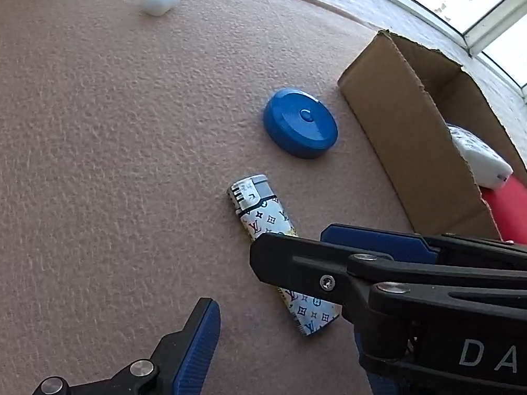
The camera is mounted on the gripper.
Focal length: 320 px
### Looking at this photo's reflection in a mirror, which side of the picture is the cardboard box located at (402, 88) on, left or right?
left

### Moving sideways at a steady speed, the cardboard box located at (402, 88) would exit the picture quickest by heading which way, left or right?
right

